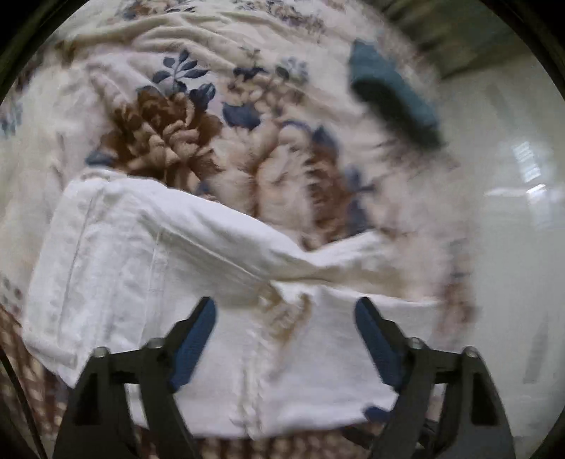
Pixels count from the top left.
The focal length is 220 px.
- please estimate depth for the white cotton pants @ (149, 268)
Answer in millimetres. Digits only.
= 130
- Give an estimate of the distance between the floral fleece blanket @ (170, 130) and the white cotton pants @ (149, 268). Answer in millimetres. Digits only.
= 128
- what depth is the floral fleece blanket @ (170, 130) at
Answer in millimetres. Digits only.
= 164
- I want to know how far the spot at (369, 325) is from the camera. Answer in millimetres. Digits only.
= 91
- I want to know how far the spot at (271, 83) is from the spot at (286, 166). Answer in millimetres. Digits only.
= 121
- What's the distance from my viewpoint to the spot at (242, 254)? Answer in millimetres. Digits only.
= 158
- Depth ordering question: the spot at (197, 160) in front of the spot at (286, 166) relative to the camera?
= Yes
- Tell me the distance between the camera and the spot at (111, 281). Answer in millimetres. Digits only.
= 111
